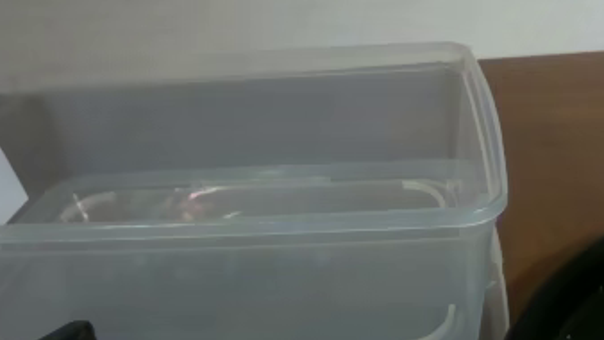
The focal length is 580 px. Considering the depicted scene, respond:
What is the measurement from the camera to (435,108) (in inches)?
15.64

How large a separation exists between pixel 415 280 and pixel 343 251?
37mm

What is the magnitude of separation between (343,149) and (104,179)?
0.189 metres

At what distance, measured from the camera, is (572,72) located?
535 millimetres

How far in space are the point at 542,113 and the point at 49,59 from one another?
51.7cm

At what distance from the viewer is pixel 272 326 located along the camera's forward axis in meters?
0.290

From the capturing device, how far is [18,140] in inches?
16.82

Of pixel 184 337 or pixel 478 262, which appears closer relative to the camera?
pixel 478 262

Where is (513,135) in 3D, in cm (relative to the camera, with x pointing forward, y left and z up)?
(45.7, -17.4, 2.8)

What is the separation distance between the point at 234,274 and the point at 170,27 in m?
0.421

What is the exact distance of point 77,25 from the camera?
637mm

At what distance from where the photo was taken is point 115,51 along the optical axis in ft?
2.124

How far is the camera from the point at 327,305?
0.274m

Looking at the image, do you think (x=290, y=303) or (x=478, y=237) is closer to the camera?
(x=478, y=237)

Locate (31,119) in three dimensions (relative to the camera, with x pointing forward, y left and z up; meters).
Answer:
(0.437, 0.187, 0.037)

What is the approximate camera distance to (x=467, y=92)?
332mm

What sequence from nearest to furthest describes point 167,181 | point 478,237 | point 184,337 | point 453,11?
point 478,237, point 184,337, point 167,181, point 453,11

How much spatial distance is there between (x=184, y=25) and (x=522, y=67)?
0.352 meters

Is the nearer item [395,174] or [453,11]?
[395,174]

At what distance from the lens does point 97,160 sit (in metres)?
0.473

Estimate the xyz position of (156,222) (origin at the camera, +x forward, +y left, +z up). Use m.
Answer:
(0.253, 0.059, -0.022)

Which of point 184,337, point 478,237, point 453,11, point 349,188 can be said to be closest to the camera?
point 478,237

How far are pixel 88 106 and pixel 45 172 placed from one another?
59mm
